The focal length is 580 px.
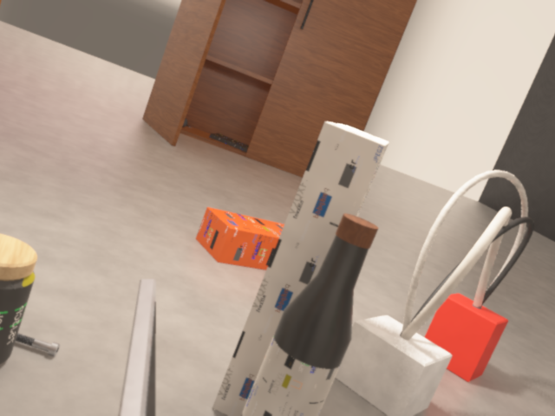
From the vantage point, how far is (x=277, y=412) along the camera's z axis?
462 mm

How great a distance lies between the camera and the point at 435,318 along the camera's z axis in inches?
35.70

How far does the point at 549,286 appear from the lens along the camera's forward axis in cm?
207.4

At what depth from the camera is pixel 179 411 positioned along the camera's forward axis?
1.755ft

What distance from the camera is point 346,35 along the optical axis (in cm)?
226.8

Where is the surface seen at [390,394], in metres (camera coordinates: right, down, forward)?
(0.131, 0.216, 0.672)

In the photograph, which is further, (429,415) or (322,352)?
(429,415)

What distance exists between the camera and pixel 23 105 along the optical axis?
1.661 m

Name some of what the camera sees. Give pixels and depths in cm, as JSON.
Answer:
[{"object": "box", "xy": [303, 246], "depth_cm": 52.0}, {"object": "bolt", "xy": [39, 344], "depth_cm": 54.0}]

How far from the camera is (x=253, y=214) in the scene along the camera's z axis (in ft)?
4.652

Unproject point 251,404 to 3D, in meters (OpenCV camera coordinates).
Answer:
(-0.022, 0.162, 0.480)

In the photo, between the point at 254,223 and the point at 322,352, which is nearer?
the point at 322,352

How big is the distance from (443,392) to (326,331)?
17.05 inches

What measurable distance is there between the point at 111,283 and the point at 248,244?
0.300 meters

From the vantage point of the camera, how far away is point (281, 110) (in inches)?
91.06

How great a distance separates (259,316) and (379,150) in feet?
0.612

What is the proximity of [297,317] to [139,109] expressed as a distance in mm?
2238
